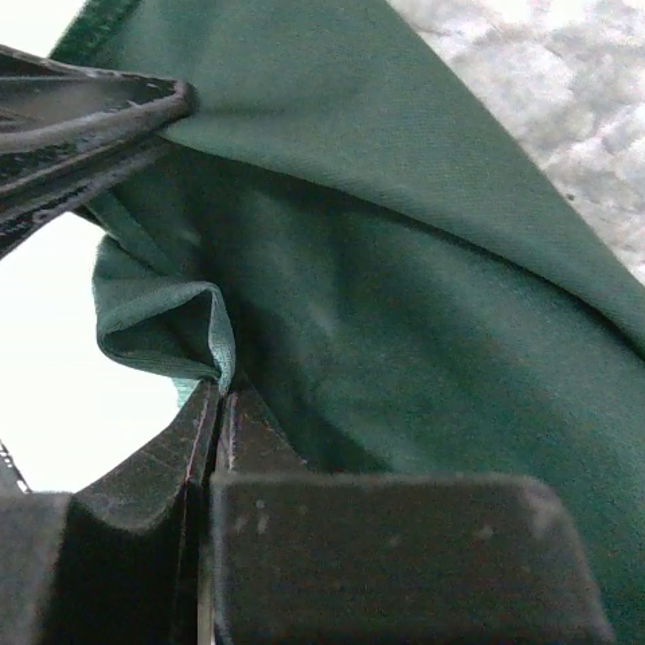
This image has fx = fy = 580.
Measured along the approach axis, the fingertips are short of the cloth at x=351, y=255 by 1.1 centimeters.
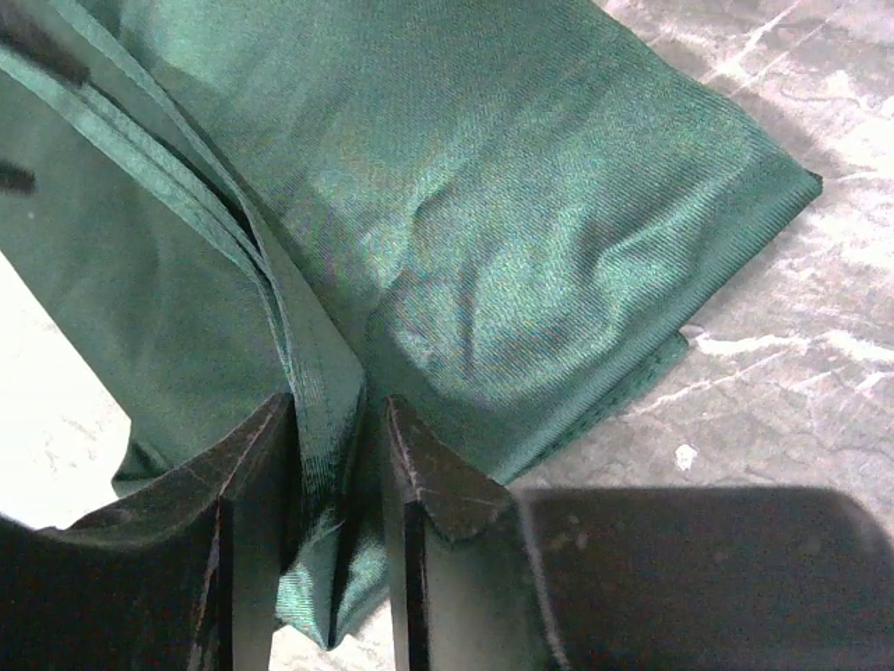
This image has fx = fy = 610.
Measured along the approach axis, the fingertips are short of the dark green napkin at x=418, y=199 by 4.0 centimeters.
